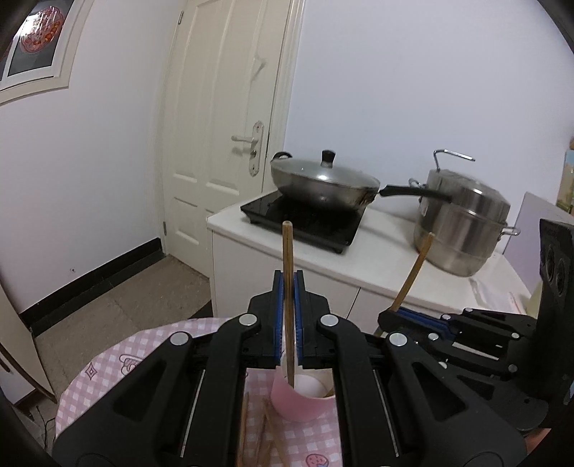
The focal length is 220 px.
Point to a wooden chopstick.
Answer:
(288, 287)

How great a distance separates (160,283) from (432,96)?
5.832 feet

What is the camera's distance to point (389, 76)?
63.8 cm

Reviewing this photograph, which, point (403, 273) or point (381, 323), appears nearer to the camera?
point (381, 323)

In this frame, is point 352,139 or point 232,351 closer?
point 232,351

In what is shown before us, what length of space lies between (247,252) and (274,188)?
20.91 inches

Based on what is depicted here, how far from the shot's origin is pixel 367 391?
0.044 metres

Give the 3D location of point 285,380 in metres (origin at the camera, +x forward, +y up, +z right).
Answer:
(0.170, -0.149, -0.004)

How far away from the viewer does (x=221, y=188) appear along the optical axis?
1130 mm

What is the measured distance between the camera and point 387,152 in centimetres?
74.5

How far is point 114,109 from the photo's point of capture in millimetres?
896

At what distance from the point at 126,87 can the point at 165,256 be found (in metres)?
1.281

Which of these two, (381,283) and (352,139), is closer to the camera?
(381,283)

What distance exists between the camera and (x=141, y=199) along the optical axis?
1.316 metres

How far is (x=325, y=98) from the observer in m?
0.770

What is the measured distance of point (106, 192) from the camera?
3.418ft

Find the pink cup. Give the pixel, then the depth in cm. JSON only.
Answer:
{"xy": [300, 399], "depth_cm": 16.1}

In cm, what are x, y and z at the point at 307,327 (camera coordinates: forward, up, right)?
(7.6, -3.9, 0.7)

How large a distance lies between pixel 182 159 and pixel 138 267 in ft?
2.841
